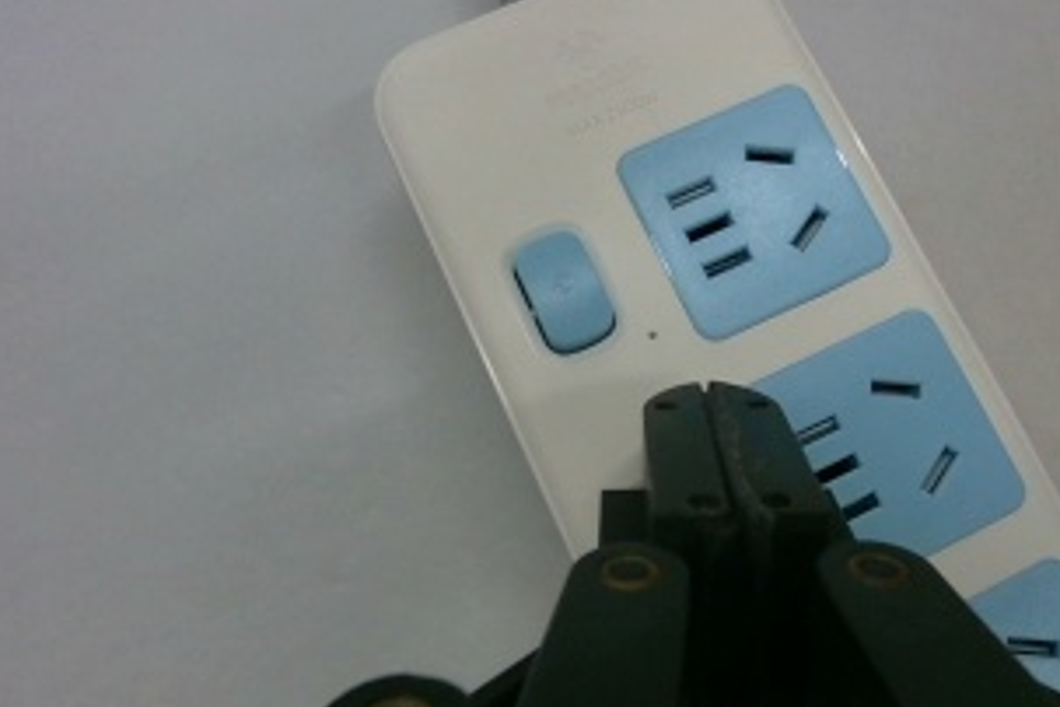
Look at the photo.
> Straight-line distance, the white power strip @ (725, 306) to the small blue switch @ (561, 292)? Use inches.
1.0 inches
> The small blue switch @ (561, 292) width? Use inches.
0.5 inches
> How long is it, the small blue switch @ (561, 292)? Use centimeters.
1.8 centimeters
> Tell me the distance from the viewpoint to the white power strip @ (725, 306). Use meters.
0.117 meters
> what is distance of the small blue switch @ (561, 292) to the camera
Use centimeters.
11.6 centimeters
